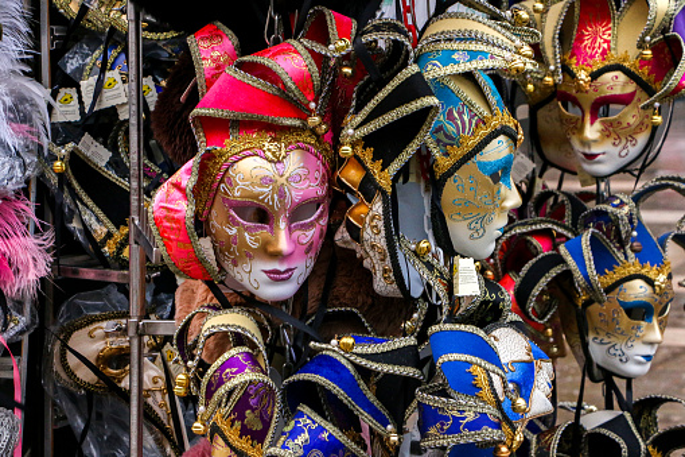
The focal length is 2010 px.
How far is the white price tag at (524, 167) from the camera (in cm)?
297.6
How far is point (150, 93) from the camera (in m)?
2.98
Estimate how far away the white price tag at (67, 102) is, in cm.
292.2
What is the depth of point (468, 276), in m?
2.52
